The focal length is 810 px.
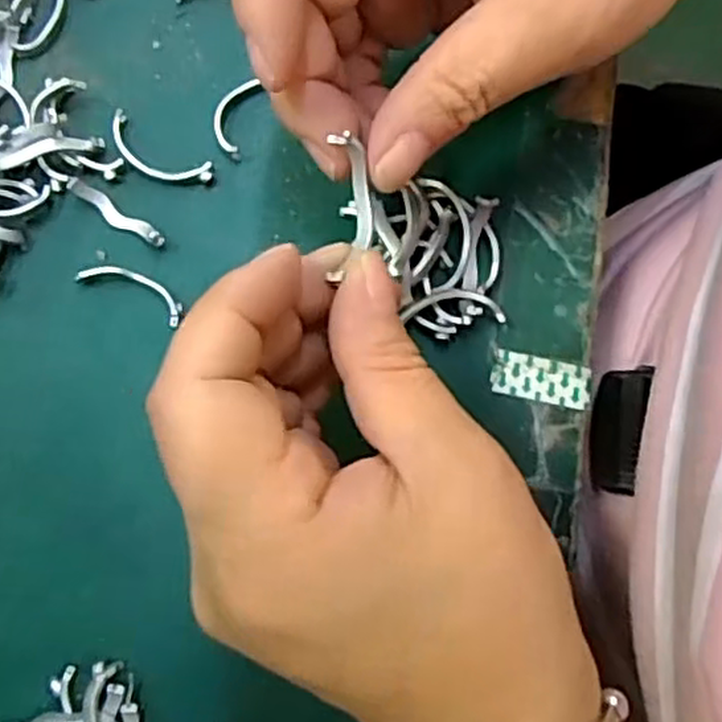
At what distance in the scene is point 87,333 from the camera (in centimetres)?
23.2

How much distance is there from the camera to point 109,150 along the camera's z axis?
23.8cm

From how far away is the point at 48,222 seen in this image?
0.236m

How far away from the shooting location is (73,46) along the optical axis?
24.5 centimetres

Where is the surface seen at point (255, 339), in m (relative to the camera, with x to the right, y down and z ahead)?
(-0.021, -0.004, 0.159)

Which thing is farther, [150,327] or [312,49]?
[150,327]

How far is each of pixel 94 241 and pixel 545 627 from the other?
0.161 meters

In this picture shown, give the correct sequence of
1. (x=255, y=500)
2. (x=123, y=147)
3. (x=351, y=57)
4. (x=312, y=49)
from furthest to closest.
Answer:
(x=123, y=147) > (x=351, y=57) > (x=312, y=49) > (x=255, y=500)

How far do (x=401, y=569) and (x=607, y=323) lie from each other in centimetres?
17.2

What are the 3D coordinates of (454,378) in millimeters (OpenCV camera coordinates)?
(27, 5, 237)

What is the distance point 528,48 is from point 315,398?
0.315 ft

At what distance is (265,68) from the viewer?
0.170 meters

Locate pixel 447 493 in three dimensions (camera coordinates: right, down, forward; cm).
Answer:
(1.7, 2.5, 16.1)

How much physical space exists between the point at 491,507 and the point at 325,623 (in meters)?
0.041

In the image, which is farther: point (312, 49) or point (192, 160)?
point (192, 160)

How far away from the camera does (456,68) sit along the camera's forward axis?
0.597 ft

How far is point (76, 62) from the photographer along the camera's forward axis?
0.802 feet

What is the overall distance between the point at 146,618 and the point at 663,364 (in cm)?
15.1

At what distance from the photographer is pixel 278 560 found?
0.473 ft

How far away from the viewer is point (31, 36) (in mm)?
245

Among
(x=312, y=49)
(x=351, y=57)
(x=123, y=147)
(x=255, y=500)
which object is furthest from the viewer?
(x=123, y=147)

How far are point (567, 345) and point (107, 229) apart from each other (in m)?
0.140
